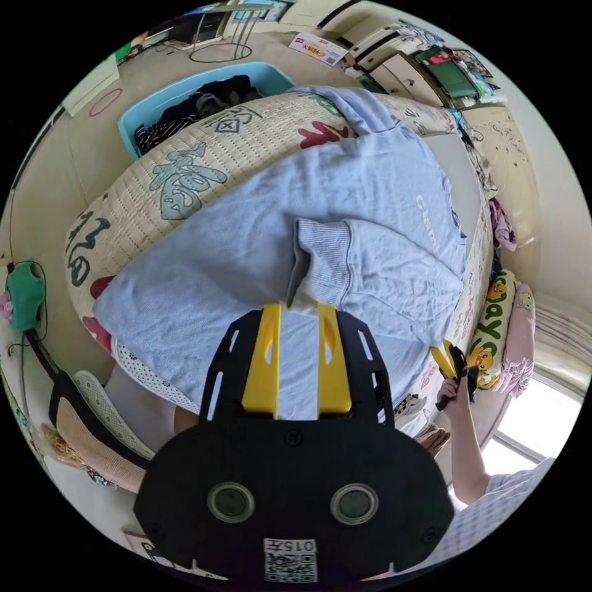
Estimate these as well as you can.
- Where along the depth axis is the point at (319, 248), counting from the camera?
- ~214 mm
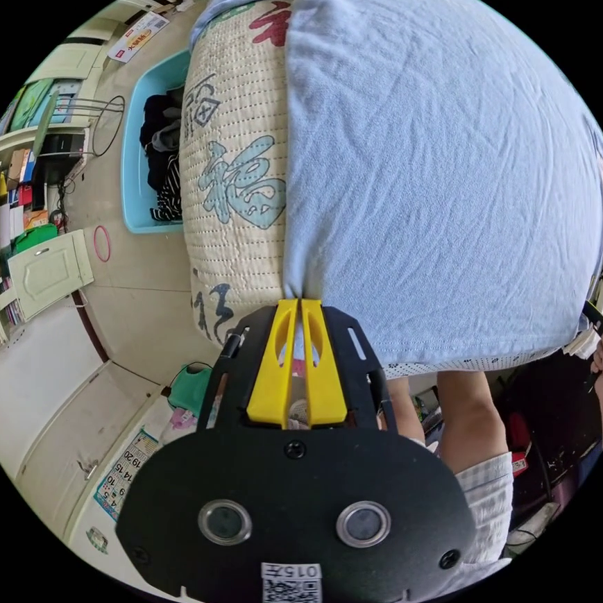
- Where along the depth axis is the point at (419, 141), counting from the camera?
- ~111 mm
